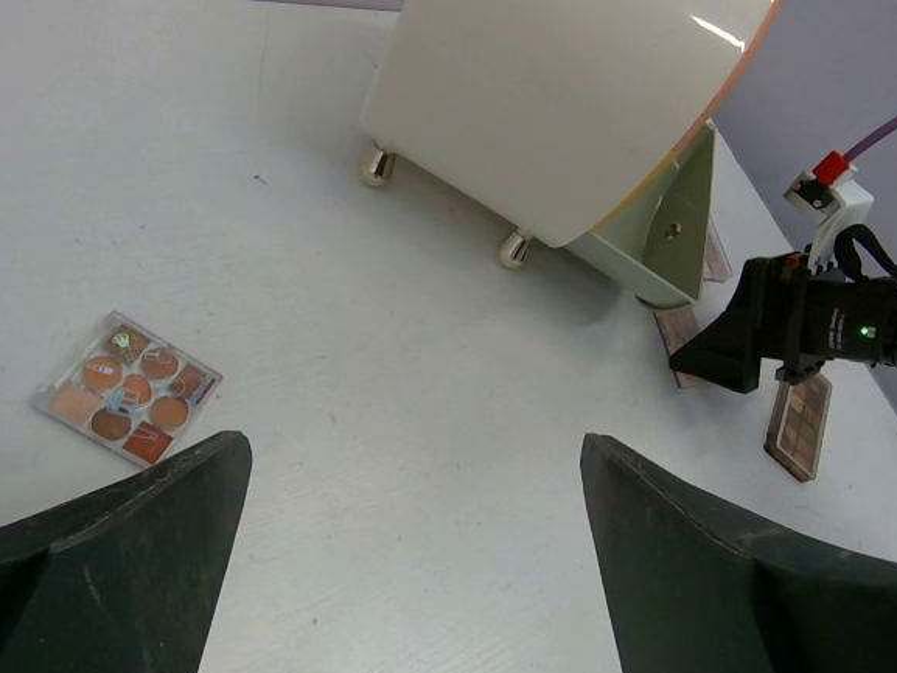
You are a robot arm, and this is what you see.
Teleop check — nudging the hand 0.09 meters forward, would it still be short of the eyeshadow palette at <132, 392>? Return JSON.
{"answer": true}
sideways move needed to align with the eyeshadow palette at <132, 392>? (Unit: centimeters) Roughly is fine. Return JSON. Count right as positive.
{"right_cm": -16}
